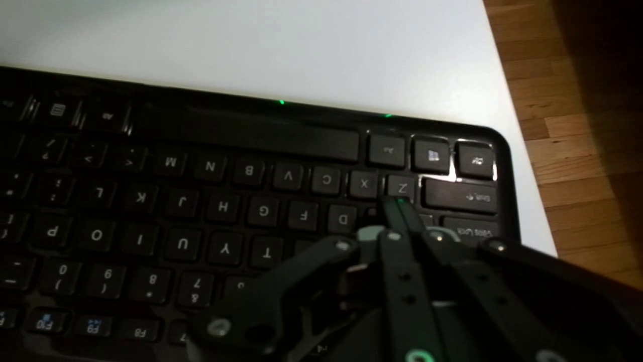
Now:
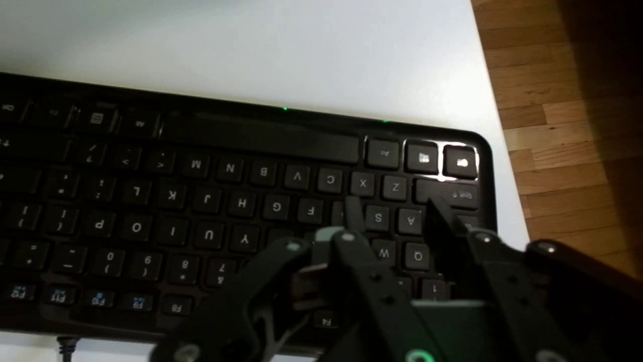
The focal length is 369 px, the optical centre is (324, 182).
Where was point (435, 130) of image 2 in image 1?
[444, 125]
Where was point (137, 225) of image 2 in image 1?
[98, 233]
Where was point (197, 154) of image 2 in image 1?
[172, 150]
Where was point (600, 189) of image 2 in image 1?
[607, 204]
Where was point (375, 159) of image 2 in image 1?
[378, 157]
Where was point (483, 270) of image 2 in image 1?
on the gripper
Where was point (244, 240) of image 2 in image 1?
[224, 250]
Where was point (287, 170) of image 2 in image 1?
[276, 169]
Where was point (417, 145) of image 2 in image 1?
[425, 141]
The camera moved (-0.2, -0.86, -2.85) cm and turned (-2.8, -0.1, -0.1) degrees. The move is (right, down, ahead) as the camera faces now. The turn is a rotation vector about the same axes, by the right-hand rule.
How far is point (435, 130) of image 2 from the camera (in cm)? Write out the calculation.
Same point in image 1: (444, 125)
Lens distortion: small
With the camera's turn undone = (444, 125) rotated by (2.8, 0.1, 0.1) degrees = (446, 107)
Shift in y = 107 - 130 = -23 px
Pixels from centre = 107 - 182 = -75 px
Depth = (focal length · move down - pixels from centre · move ahead) / shift = (369 · (-0.86) - (-75) · (-2.85)) / (-23) = (-317.34 - 213.75) / (-23) = -531.09 / (-23) = 23.1 cm
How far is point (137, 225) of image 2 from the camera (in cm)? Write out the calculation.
Same point in image 1: (98, 233)
Lens distortion: small
With the camera's turn undone = (98, 233) rotated by (2.8, 0.1, 0.1) degrees = (100, 214)
Shift in x = 100 - 137 = -37 px
Pixels from centre = 100 - 324 = -224 px
Depth = (focal length · move right - pixels from centre · move ahead) / shift = (369 · (-0.2) - (-224) · (-2.85)) / (-37) = (-73.8 - 638.4) / (-37) = -712.2 / (-37) = 19.2 cm
